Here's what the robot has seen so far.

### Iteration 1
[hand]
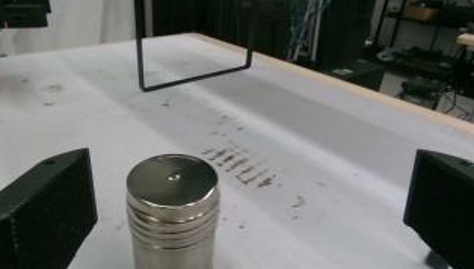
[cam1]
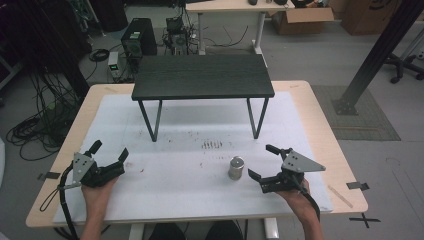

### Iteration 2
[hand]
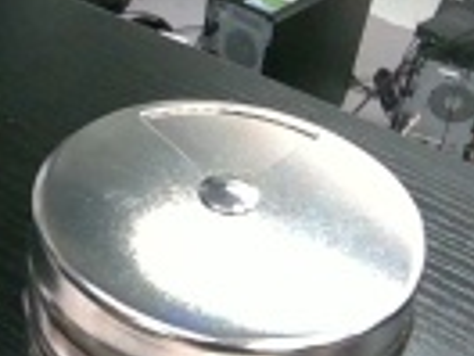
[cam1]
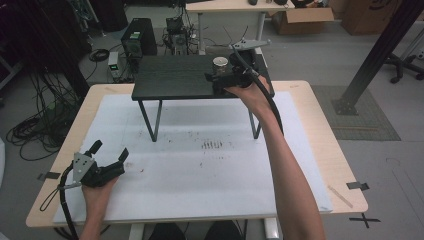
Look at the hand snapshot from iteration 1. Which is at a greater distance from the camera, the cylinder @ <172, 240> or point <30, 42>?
point <30, 42>
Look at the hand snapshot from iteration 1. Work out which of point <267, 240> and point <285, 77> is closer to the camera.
point <267, 240>
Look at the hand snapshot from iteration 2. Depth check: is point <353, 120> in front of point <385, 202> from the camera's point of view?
no
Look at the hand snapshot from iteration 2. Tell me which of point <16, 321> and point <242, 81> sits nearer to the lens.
point <16, 321>
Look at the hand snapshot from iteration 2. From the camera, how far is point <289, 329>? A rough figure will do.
~7 cm
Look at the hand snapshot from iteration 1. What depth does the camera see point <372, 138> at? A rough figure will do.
~36 cm
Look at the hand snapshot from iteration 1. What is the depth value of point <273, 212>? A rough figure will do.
~25 cm
